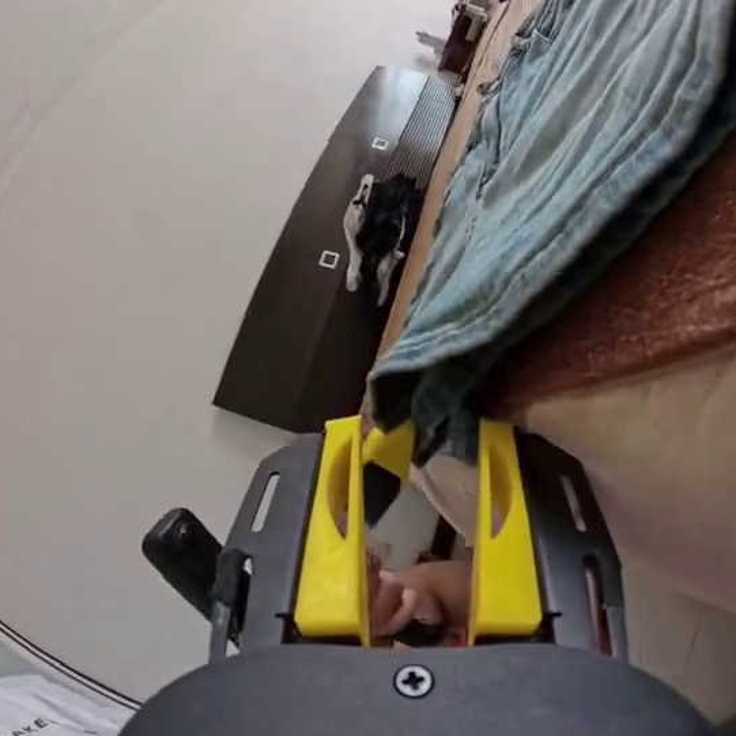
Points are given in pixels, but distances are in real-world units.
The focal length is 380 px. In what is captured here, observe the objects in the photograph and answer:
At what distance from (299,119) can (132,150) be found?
157.0cm

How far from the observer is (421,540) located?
105.52 inches

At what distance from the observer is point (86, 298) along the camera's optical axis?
264.6cm

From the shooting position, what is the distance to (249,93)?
10.117 ft

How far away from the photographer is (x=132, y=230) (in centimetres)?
276.5

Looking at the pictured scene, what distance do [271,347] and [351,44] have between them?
11.323 ft

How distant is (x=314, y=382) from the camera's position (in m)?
2.610

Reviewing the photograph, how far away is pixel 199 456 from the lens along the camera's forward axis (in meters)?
2.614

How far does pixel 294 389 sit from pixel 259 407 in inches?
11.36

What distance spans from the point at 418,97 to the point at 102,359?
361.5 centimetres

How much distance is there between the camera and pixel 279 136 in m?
3.051

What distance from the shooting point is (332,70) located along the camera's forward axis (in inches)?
127.91

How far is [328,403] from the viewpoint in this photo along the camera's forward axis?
256.9cm

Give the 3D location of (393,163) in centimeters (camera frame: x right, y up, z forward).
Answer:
(18.6, 172.2, 298.6)

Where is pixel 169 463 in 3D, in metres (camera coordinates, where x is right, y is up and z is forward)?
(-1.470, -0.680, 2.586)

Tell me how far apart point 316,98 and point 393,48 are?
4.027 feet

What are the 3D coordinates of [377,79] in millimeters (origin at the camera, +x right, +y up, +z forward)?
(20, 2936, 3296)

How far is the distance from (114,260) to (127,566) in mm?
2386
